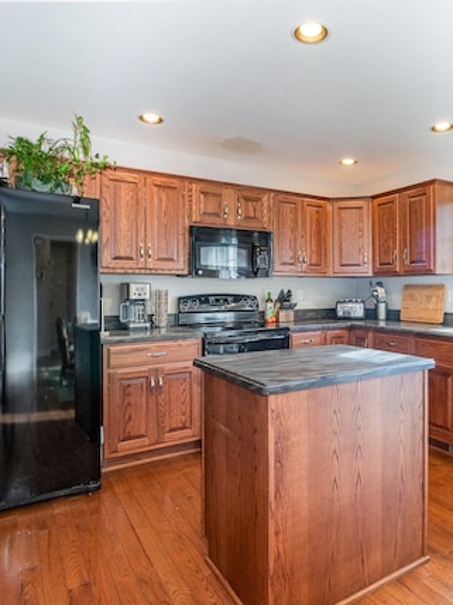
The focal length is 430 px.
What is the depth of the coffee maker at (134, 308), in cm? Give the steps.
Edge pixels: (135, 282), (134, 329)
Real span: about 38.0 cm
Apparent span = sqrt((135 - 134)^2 + (329 - 282)^2) = 47 px
Depth = focal length * real span / apparent span = 430 * 38.0 / 47 = 347.7 cm
